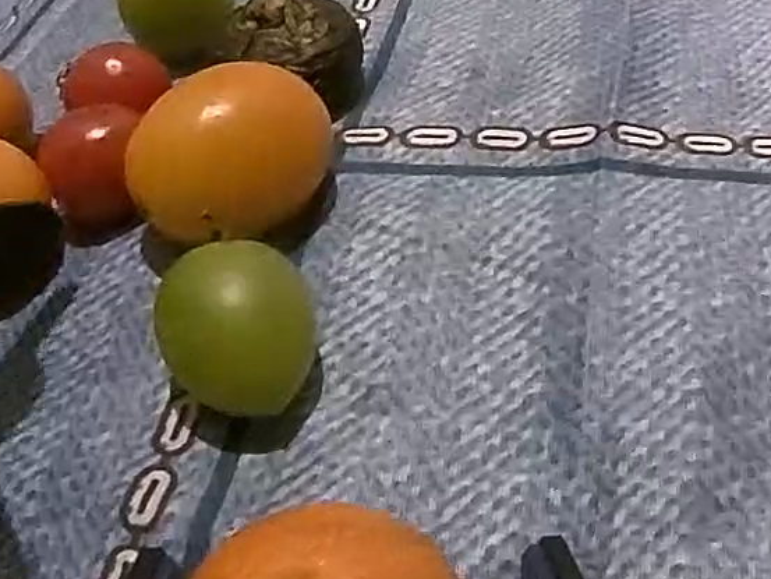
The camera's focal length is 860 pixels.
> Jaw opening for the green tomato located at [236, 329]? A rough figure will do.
0.03 m.
